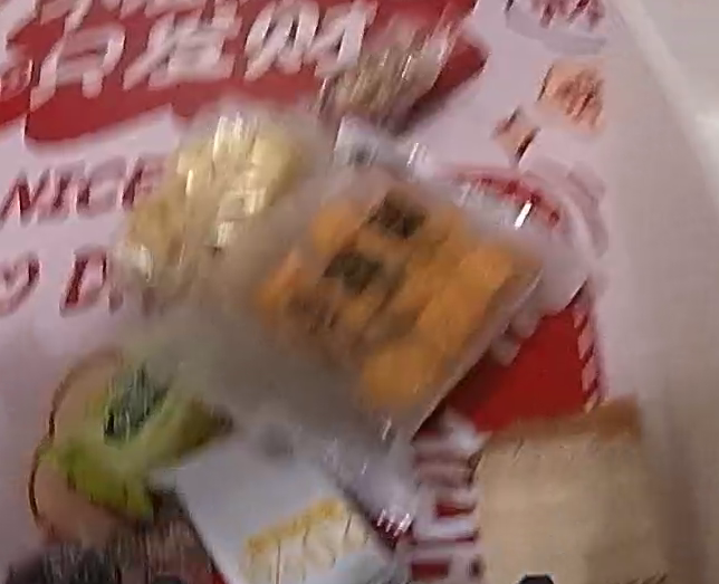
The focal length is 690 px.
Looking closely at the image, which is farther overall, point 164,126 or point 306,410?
point 164,126

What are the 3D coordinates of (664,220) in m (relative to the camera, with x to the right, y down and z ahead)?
(0.103, -0.027, 0.217)

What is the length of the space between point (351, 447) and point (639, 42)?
17.2 cm

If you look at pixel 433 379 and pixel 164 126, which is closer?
pixel 433 379

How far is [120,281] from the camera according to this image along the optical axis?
0.886 feet

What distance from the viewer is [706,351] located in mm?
180

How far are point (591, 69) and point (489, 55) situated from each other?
5.3cm

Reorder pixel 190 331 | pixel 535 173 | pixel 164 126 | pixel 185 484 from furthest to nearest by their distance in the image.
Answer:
pixel 164 126 > pixel 535 173 > pixel 190 331 > pixel 185 484

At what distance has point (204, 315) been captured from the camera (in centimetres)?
21.6

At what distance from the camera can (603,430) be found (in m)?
0.200

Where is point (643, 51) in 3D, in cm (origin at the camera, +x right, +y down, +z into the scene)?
(9.7, -8.7, 21.4)

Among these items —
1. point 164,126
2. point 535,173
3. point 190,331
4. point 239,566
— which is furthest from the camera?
point 164,126

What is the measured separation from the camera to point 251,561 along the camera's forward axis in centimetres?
17.4

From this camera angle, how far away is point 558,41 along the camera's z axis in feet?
1.143

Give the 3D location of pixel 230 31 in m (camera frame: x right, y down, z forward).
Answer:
(-0.074, -0.156, 0.380)

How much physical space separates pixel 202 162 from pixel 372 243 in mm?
96

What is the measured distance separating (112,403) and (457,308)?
4.61 inches

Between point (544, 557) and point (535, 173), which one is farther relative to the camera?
point (535, 173)

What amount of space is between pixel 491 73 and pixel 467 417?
19.3cm

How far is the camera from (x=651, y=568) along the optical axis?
172 mm

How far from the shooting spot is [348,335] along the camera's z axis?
19.8cm

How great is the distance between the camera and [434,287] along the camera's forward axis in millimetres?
202
